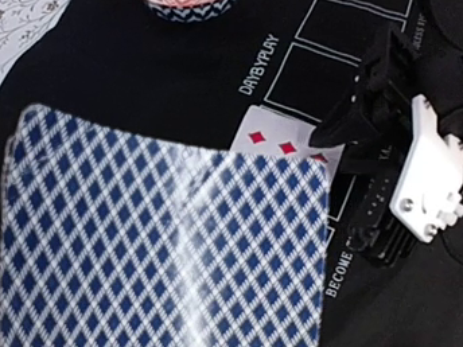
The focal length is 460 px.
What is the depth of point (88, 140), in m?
0.070
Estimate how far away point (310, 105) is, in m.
0.376
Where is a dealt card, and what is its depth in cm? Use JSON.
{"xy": [271, 133], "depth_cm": 36.8}
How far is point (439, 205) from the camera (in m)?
0.224
